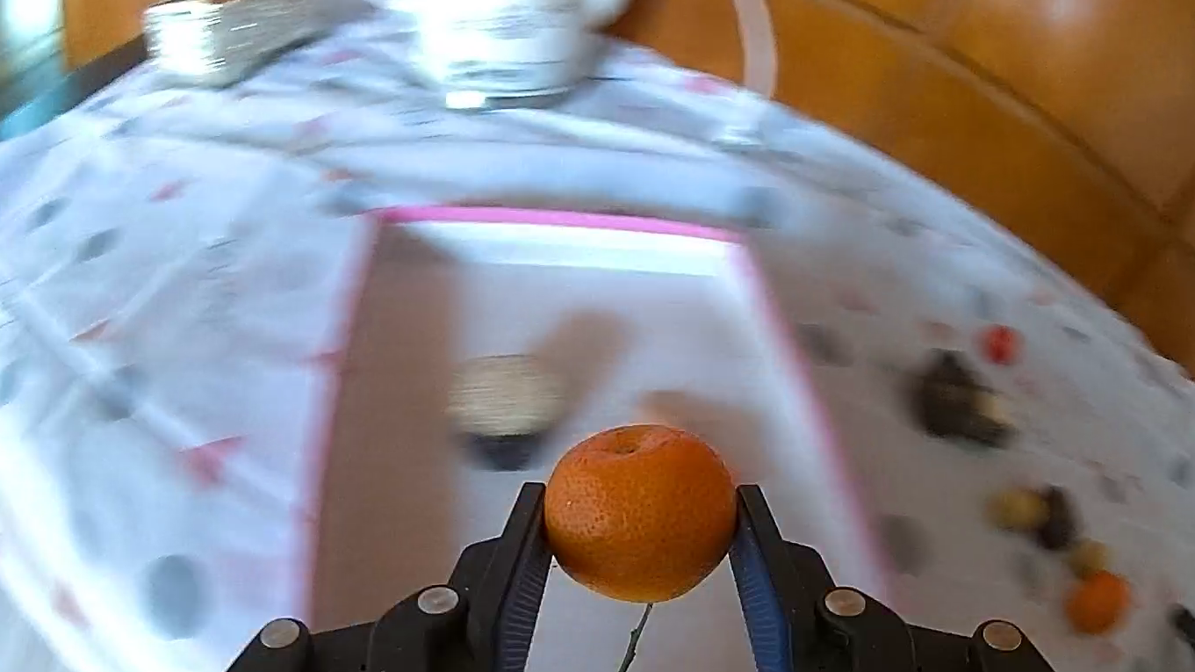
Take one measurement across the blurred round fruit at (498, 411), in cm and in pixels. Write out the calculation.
Real size: about 4.0 cm
Endpoints: (471, 451), (534, 359)
Apparent size = sqrt((534 - 471)^2 + (451 - 359)^2) = 112 px
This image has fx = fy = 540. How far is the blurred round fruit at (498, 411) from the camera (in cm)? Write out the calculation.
Distance from the camera = focal length * real size / apparent size = 540 * 4.0 / 112 = 19.3 cm
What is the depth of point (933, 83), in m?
0.416
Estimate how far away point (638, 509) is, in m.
0.095
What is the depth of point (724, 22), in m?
0.437
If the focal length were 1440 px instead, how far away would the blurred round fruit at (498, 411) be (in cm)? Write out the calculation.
Distance from the camera = focal length * real size / apparent size = 1440 * 4.0 / 112 = 51.4 cm
